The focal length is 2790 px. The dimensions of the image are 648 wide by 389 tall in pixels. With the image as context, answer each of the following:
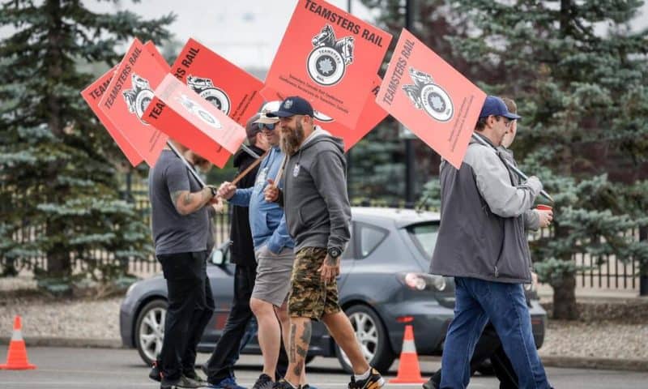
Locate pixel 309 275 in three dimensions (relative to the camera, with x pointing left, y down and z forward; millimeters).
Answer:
(89, 509, 17435)

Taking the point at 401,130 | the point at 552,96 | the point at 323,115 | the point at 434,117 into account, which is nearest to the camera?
the point at 434,117

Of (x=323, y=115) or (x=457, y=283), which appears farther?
(x=323, y=115)

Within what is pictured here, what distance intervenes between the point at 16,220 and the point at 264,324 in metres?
19.2

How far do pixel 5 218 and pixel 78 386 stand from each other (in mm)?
16146

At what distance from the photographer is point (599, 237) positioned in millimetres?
31603

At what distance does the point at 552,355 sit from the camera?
91.8 feet

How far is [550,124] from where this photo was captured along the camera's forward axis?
3299 cm

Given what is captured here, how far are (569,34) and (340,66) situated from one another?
1537 cm

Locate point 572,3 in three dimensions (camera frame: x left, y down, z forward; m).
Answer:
(-2.94, -2.26, 32.99)

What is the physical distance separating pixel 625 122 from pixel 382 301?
8.46 m

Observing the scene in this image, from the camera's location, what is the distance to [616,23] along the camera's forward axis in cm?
3290

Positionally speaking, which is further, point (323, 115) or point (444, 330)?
point (444, 330)

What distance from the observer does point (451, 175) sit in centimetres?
1633

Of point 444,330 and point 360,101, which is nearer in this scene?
point 360,101

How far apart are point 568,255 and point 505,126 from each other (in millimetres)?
15612

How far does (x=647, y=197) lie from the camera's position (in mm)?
32250

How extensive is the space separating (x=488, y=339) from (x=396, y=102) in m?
2.42

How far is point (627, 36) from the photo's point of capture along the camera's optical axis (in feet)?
106

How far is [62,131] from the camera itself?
38786 millimetres

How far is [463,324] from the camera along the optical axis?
651 inches

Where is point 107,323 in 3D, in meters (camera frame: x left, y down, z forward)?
(2.62, 1.57, 33.79)

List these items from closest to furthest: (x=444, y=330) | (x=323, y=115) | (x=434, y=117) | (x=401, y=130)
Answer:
(x=434, y=117)
(x=323, y=115)
(x=444, y=330)
(x=401, y=130)
